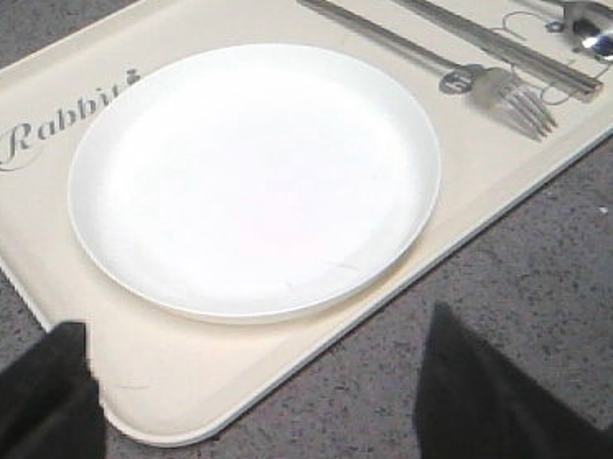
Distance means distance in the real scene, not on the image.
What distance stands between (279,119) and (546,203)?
14.3 centimetres

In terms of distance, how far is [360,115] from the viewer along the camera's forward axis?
430mm

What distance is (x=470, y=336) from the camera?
0.108 metres

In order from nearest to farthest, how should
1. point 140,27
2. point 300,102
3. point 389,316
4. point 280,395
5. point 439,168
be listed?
point 280,395
point 389,316
point 439,168
point 300,102
point 140,27

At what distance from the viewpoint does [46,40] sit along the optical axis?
1.648 ft

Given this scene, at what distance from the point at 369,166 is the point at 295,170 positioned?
3.8 cm

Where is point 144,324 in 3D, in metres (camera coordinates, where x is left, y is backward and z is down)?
(0.073, -0.360, 0.043)

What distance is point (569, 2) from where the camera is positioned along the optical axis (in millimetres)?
478

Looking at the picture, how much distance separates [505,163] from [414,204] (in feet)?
0.193

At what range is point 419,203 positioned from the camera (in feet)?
1.259

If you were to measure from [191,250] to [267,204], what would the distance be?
0.146ft

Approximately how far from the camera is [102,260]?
367mm

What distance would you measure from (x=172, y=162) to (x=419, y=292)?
5.75 inches

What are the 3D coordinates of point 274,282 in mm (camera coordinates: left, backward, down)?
(15, -368, 24)

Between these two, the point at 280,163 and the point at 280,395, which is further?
the point at 280,163

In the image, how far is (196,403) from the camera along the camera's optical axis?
1.101 ft

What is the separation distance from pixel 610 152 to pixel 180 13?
0.883ft

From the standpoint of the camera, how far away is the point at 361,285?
355 millimetres

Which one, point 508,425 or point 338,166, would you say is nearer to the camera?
point 508,425

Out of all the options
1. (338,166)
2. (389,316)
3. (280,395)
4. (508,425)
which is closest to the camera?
(508,425)

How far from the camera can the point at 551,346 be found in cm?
34.8

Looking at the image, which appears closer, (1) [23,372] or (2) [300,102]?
(1) [23,372]

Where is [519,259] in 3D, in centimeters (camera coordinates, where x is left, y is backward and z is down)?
(-9.7, -37.7, 1.3)
